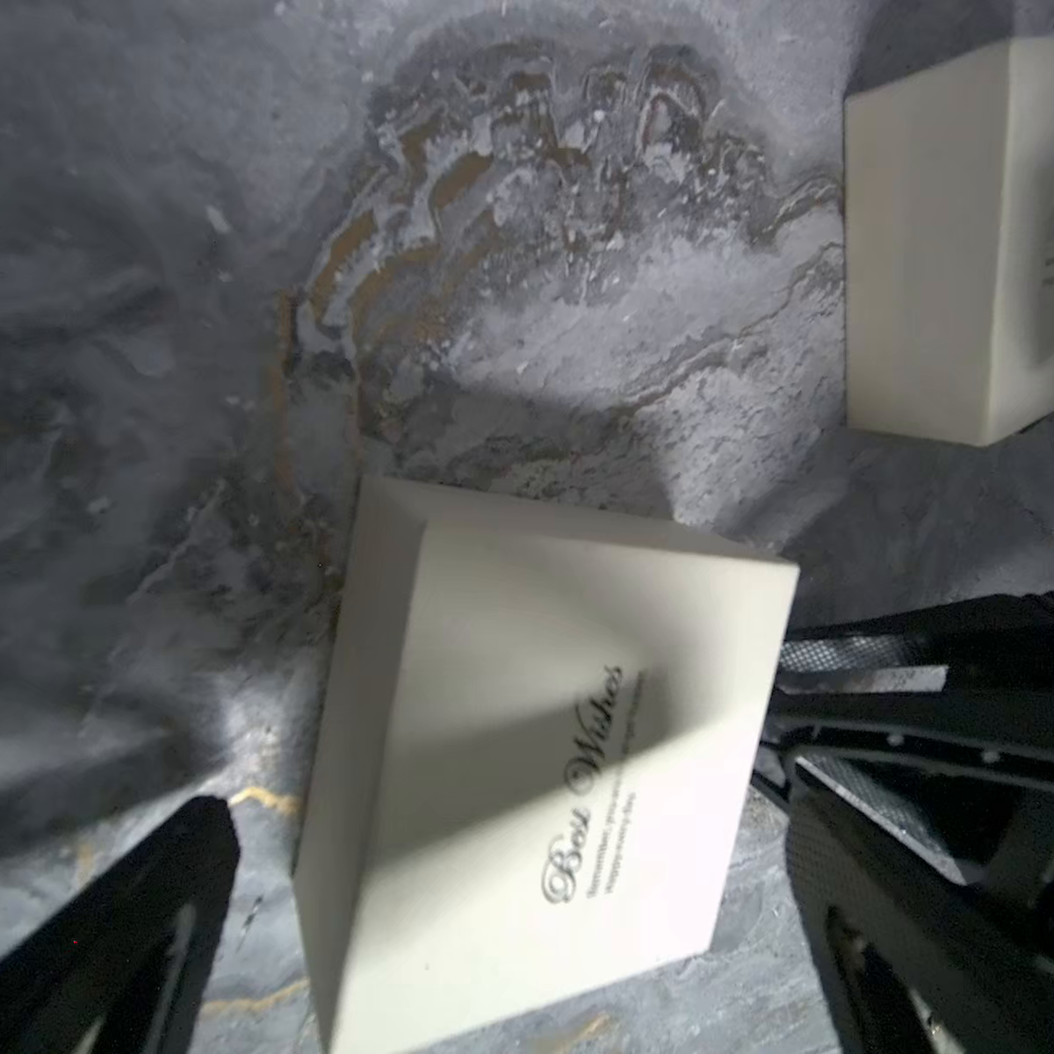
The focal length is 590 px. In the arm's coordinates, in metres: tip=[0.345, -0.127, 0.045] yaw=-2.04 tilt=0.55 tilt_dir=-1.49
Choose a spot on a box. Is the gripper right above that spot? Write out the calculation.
Box: pixel (1004, 155)
Going straight down, the gripper lands at: (515, 831)
Error right in the image: about 0.113 m
Error up in the image: about 0.109 m
Image right, in the arm's axes = (cos(yaw), sin(yaw)) = (cos(-2.04), sin(-2.04)) = (-0.452, -0.892)
Image up, in the arm's axes = (-sin(yaw), cos(yaw)) = (0.892, -0.452)
Move = error right * image right + error up * image up = 0.113 * (-0.452, -0.892) + 0.109 * (0.892, -0.452) = (0.046, -0.150) m
Goal = tip + move = (0.345, -0.127) + (0.046, -0.150) = (0.391, -0.277) m
Distance to move = sqrt(0.046^2 + (-0.150)^2) = 0.157 m
Lined up (within 0.02 m)? 0.157 >= 0.02, so no
